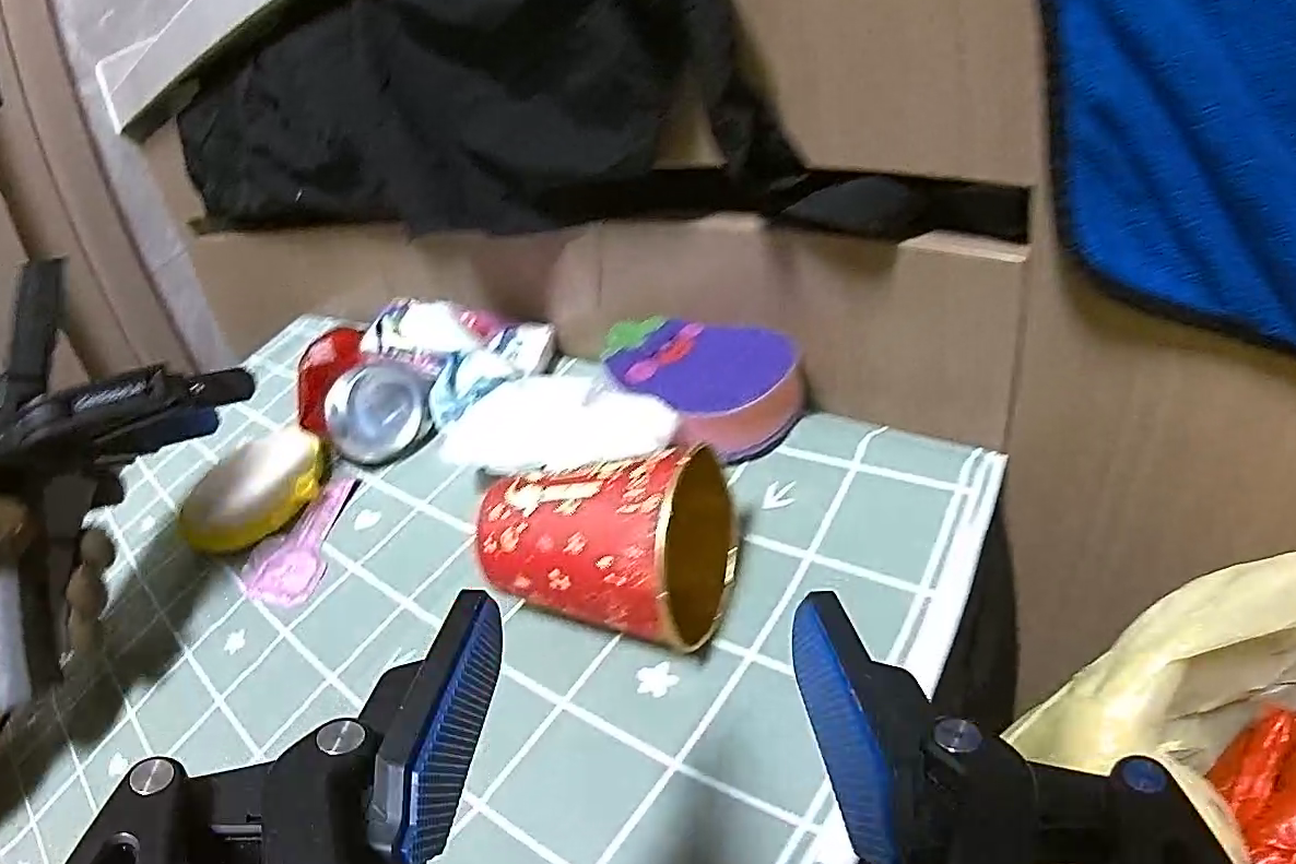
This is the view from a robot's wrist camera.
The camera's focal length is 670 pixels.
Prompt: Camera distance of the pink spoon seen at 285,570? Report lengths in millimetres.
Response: Somewhere near 318 millimetres.

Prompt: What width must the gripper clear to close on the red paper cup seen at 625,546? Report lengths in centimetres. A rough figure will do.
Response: Best guess: 6 centimetres.

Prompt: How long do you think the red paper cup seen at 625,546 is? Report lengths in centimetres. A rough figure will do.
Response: Maybe 10 centimetres.

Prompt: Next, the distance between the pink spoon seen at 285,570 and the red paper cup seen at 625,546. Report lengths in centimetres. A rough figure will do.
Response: Approximately 22 centimetres.

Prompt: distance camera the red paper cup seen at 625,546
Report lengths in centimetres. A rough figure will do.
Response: I'd estimate 21 centimetres.

